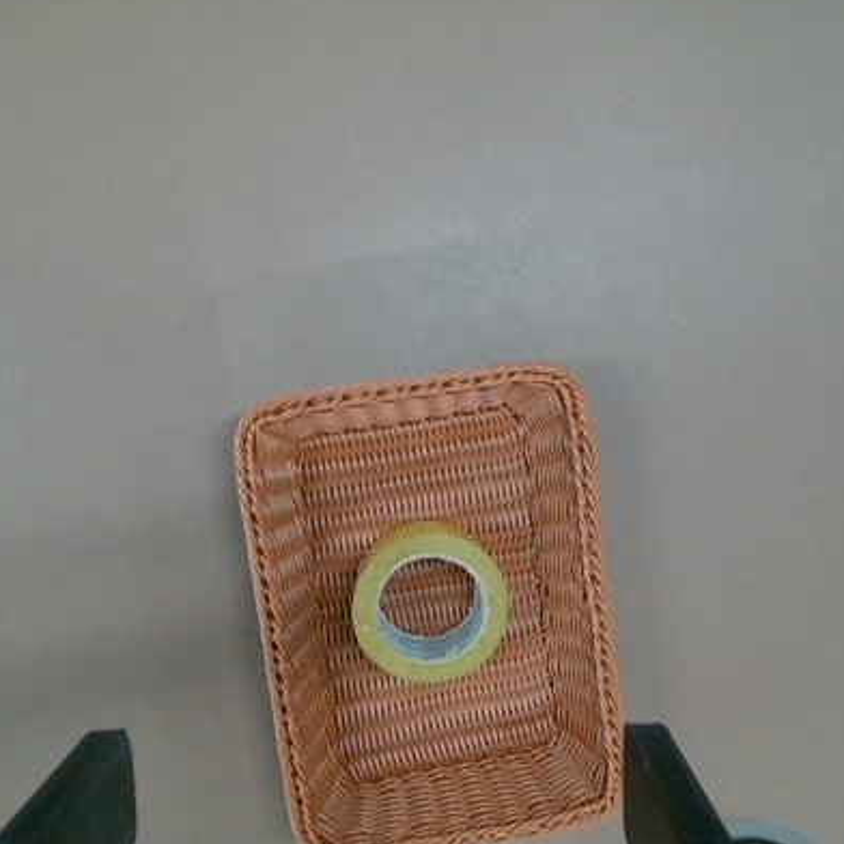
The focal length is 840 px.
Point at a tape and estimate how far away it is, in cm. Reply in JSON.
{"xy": [420, 659], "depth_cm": 60.2}
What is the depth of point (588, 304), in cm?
62.9
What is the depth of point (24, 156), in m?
0.592
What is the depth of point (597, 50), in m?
0.613
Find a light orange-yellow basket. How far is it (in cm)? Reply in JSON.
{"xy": [401, 769], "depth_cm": 64.8}
